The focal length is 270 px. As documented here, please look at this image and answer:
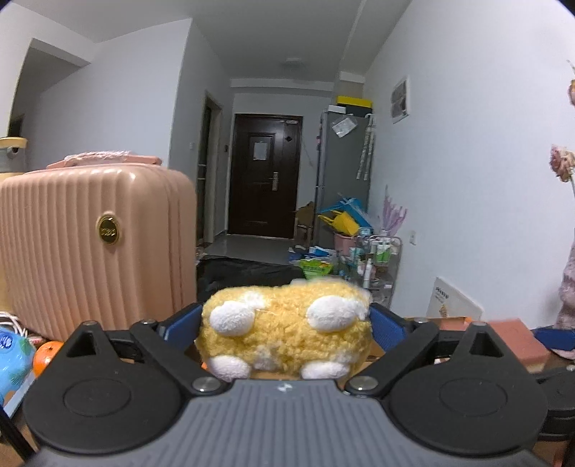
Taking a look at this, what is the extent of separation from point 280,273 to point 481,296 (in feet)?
2.736

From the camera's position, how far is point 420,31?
1257 mm

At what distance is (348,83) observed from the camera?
3.055 metres

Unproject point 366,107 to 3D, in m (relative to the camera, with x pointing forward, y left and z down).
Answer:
(2.602, -0.874, -1.450)

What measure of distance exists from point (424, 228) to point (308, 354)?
5.102 ft

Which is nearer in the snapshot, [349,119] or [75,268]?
[75,268]

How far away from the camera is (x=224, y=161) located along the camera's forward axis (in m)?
4.113

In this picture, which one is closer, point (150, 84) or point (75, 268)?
point (75, 268)

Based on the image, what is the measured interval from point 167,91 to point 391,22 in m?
2.184

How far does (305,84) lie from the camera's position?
12.570 feet

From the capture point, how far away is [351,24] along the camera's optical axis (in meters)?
2.001

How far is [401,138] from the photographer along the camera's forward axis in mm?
1812

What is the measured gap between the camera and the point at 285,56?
2.994 metres

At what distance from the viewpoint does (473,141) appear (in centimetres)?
92.7

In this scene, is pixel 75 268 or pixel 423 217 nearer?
pixel 75 268

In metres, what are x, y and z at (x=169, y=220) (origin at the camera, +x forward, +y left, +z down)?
(0.255, 0.118, -0.020)

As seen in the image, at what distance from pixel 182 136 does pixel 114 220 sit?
2651mm
